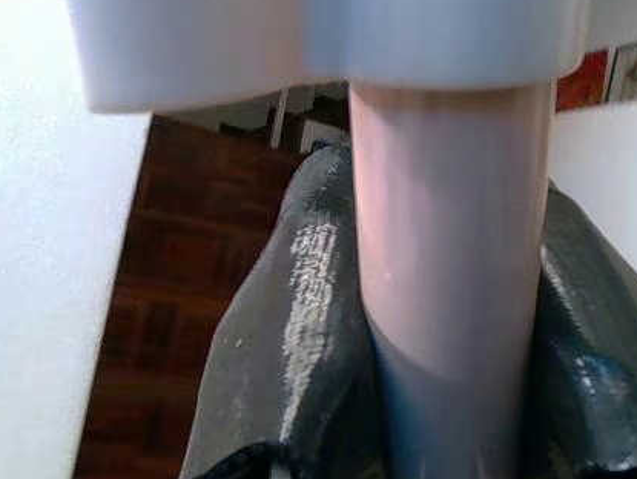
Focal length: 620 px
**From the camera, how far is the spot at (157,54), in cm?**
6.4

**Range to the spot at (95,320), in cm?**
54.5

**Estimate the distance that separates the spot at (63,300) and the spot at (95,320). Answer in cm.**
3.1

